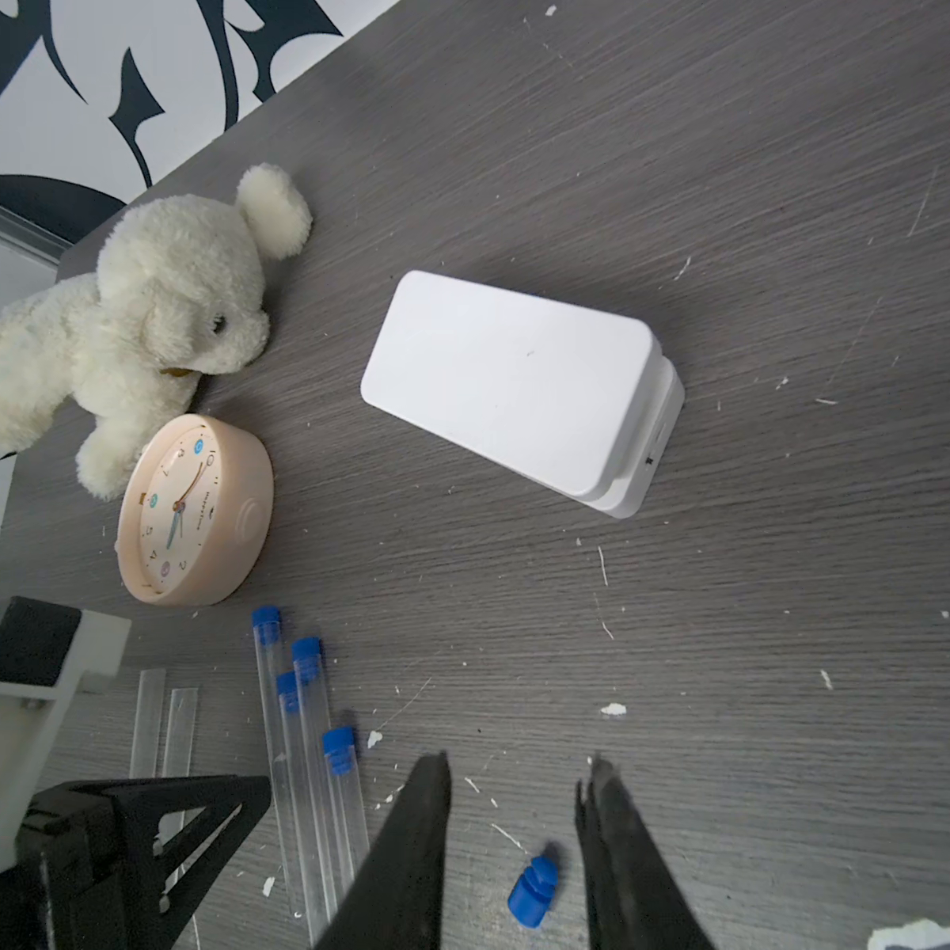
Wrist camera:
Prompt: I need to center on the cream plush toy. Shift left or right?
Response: Left.

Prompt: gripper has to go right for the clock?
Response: No.

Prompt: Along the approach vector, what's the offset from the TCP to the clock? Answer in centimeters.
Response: 25 cm.

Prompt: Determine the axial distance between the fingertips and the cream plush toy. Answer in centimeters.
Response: 26 cm.

